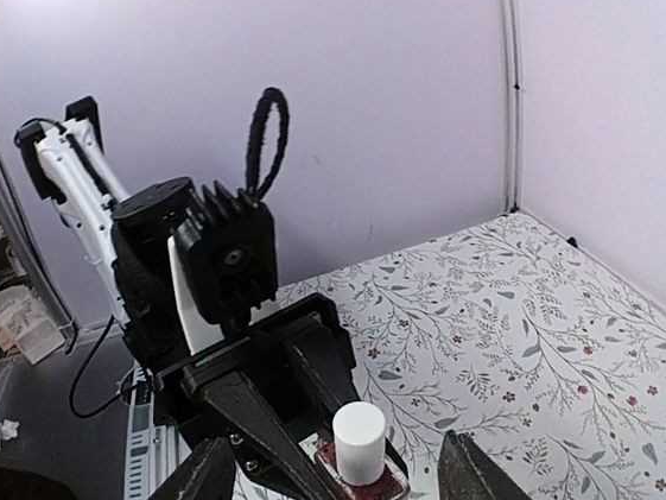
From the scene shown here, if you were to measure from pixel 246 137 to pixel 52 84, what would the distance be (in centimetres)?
35.7

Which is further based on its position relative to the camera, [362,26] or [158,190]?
[362,26]

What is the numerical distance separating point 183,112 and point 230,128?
87 millimetres

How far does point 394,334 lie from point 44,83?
2.326 ft

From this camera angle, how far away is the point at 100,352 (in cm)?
66.9

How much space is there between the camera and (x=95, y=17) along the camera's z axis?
0.50 meters

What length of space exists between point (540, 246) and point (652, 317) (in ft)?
0.88

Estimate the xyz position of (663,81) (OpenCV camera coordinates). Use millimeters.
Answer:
(484, -246, 420)

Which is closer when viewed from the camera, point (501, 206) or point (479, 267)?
point (479, 267)

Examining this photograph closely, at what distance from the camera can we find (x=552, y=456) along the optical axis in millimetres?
382

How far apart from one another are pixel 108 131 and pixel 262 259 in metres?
0.60

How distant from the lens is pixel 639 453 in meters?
0.34

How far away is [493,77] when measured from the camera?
745 mm

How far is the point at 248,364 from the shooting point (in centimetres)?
17.6

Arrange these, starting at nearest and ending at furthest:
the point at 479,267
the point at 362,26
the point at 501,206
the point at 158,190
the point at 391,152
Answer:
1. the point at 158,190
2. the point at 362,26
3. the point at 479,267
4. the point at 391,152
5. the point at 501,206

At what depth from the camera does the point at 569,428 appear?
1.333 feet

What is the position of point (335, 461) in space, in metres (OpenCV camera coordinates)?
(0.001, 0.076, 0.132)

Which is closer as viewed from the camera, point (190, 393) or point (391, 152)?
point (190, 393)

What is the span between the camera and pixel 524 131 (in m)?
0.79

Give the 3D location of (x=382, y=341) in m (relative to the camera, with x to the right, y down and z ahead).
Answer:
(0.076, 0.138, 0.601)

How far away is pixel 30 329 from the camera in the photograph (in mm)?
648

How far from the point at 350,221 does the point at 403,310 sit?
23.7 centimetres

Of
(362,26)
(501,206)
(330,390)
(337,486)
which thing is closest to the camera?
(337,486)
